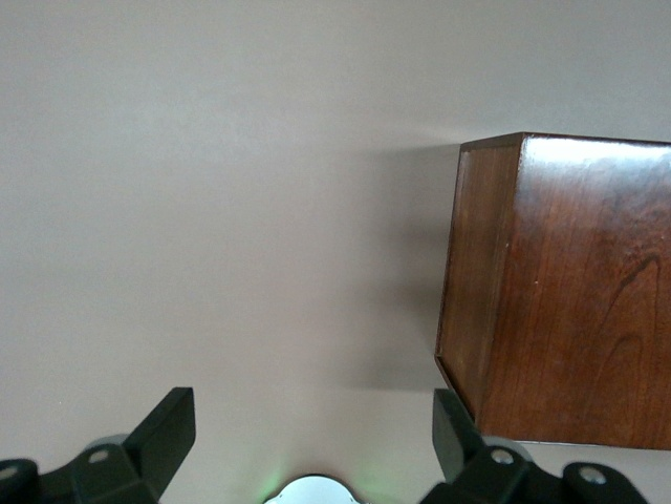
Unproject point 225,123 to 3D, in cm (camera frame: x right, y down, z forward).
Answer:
(-16.7, -19.7, 59.9)

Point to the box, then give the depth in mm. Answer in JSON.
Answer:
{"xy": [566, 305], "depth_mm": 436}

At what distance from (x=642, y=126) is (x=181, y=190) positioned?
0.70 m

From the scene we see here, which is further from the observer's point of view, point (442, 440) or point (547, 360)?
point (547, 360)

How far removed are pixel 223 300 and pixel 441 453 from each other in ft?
1.86

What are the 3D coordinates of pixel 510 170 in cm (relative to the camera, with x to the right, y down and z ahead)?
(18.1, -9.0, 42.7)

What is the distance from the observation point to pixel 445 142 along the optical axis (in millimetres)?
605

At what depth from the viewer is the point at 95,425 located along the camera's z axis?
0.70 m

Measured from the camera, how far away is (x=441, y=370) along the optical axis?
0.63 m

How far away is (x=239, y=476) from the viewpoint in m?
0.72

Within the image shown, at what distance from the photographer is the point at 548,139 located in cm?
40.3

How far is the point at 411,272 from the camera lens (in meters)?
0.65

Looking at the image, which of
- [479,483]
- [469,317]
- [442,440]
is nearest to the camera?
[479,483]

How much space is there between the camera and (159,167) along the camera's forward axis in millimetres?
611

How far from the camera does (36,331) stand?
2.176 feet

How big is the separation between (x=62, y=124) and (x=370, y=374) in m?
0.61

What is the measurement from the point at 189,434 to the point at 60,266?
2.063ft
